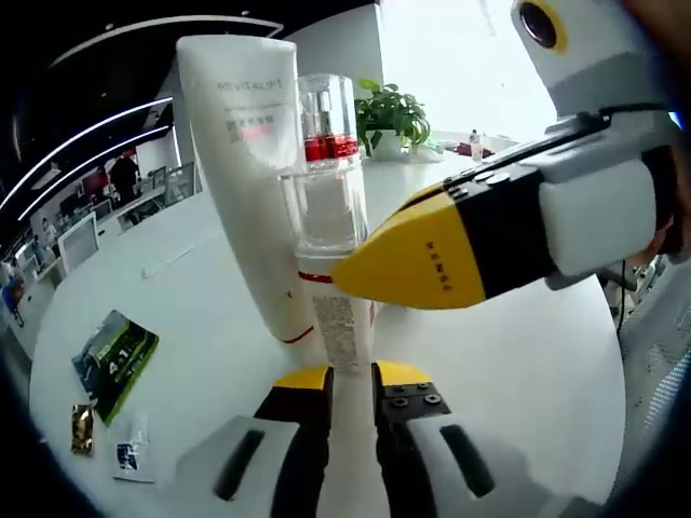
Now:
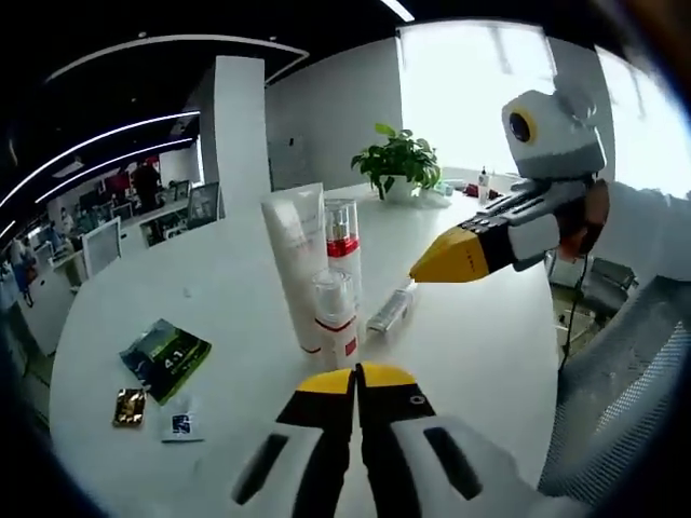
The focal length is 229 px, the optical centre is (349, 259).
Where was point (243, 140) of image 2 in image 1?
hidden
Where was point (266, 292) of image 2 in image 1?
[232, 260]
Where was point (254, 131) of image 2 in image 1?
hidden
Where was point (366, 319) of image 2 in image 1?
hidden
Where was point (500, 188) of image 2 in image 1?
[494, 148]
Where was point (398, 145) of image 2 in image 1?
[384, 97]
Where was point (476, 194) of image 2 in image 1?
[469, 153]
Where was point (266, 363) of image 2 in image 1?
[226, 360]
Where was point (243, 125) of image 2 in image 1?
hidden
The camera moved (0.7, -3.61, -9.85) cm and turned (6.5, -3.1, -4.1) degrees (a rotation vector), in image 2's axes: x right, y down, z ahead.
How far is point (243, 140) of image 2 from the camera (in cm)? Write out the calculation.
Same point in image 1: hidden, so can't triangulate
Estimated depth: about 233.2 cm
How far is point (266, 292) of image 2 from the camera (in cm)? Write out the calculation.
Same point in image 1: (232, 260)
Lens distortion: too large to triangulate
Estimated depth: about 37.2 cm
